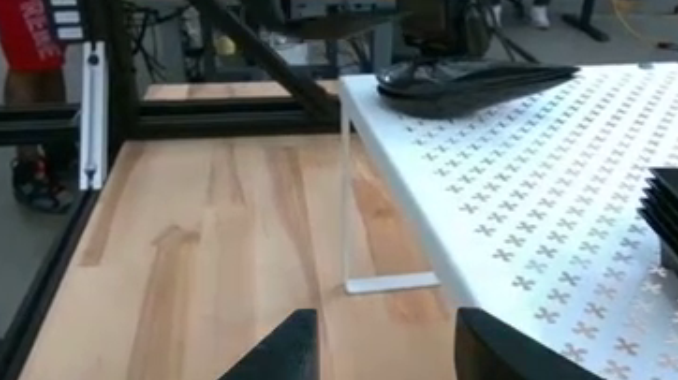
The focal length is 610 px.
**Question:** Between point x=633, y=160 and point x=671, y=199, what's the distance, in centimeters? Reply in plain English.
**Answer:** Point x=633, y=160 and point x=671, y=199 sit about 9.3 centimeters from each other.

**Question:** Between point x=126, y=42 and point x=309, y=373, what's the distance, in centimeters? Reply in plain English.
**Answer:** Point x=126, y=42 and point x=309, y=373 sit about 60.1 centimeters from each other.

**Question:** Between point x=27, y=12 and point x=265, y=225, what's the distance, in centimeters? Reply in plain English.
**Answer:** Point x=27, y=12 and point x=265, y=225 sit about 136.2 centimeters from each other.

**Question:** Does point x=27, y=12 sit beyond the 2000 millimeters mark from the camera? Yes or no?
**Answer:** no

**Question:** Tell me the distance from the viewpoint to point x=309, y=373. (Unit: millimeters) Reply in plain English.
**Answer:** From the lens, point x=309, y=373 is about 83 millimeters away.

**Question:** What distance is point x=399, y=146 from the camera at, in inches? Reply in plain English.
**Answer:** The distance from the camera to point x=399, y=146 is 11.0 inches.

